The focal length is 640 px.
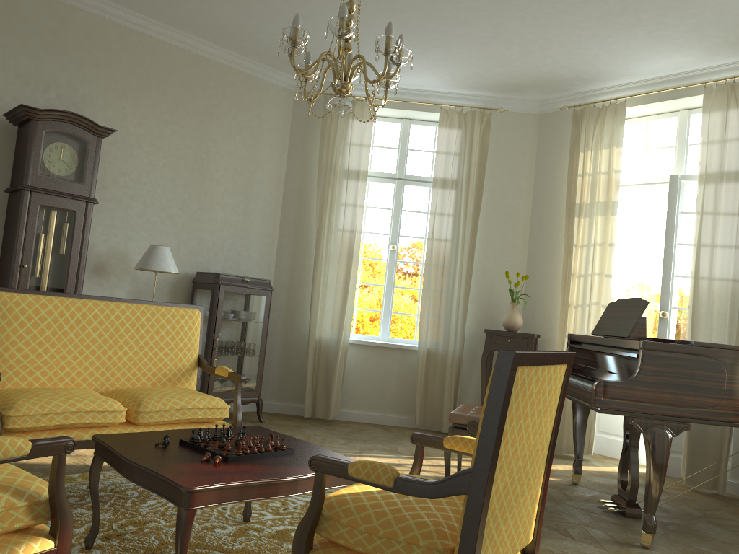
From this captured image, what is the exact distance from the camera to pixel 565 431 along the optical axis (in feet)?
20.0

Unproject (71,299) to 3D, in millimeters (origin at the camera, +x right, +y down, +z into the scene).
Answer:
(-1721, 127, 3691)

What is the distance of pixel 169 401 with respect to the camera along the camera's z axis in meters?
3.54

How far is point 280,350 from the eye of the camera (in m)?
6.86

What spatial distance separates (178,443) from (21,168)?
311 centimetres

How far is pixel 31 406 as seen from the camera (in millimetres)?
3050

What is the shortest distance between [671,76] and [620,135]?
26.0 inches

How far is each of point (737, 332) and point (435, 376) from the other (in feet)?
9.14

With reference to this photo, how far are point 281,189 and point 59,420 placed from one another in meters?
4.21

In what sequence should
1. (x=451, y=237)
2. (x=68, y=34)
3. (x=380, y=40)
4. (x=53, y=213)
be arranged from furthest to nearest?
1. (x=451, y=237)
2. (x=68, y=34)
3. (x=53, y=213)
4. (x=380, y=40)

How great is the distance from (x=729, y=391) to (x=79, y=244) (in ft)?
15.2

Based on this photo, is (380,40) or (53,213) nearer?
(380,40)

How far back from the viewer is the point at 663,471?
3.56m

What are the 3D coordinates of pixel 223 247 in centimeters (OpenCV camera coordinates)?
(-148, -30, 648)

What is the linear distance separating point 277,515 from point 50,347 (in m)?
1.57

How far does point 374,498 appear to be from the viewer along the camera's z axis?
2.01 metres

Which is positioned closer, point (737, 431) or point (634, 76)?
point (737, 431)

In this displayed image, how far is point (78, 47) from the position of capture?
5469 millimetres

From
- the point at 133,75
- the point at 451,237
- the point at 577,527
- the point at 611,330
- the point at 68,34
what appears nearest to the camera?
the point at 577,527

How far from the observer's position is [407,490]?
1774 millimetres

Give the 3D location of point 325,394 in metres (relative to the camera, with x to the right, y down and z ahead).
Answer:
(-0.45, 1.21, 6.60)

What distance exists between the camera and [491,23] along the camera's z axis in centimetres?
521

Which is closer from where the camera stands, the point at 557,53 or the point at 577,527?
the point at 577,527
